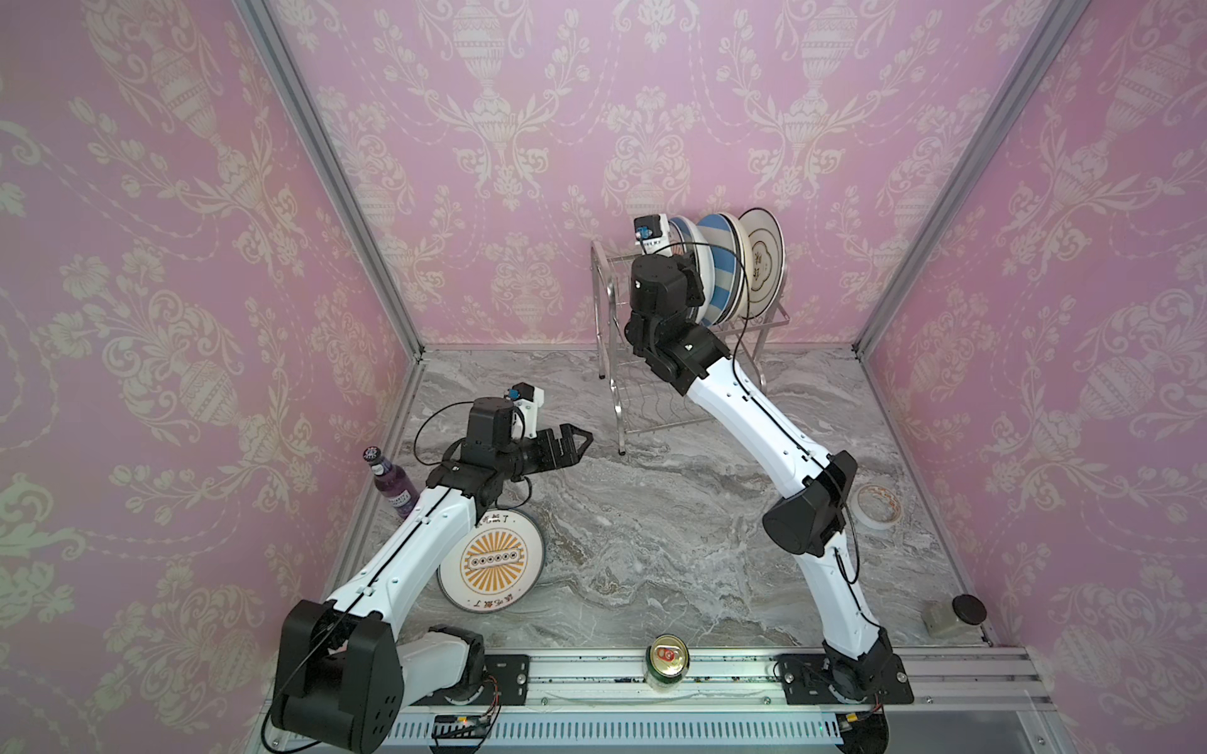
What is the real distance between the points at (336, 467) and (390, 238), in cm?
50.2
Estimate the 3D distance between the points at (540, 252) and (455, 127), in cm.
29.3
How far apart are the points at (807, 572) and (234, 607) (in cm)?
82.5
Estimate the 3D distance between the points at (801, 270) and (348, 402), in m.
1.044
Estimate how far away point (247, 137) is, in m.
0.720
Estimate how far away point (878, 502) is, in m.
0.954
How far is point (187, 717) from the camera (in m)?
0.615
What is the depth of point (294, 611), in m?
0.419
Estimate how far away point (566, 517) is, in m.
0.940
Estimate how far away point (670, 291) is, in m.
0.555
